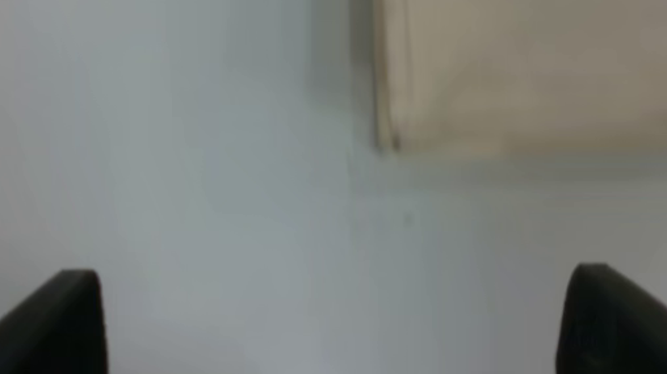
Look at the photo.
> For the white linen bag at (540, 7), what's the left/right correction for the gripper?
a. right by 107 millimetres
b. left by 107 millimetres
a. right by 107 millimetres
> Moving forward 200 millimetres along where it's aimed, does the hand stay short of the white linen bag at (540, 7)?
a. No
b. Yes
b. Yes
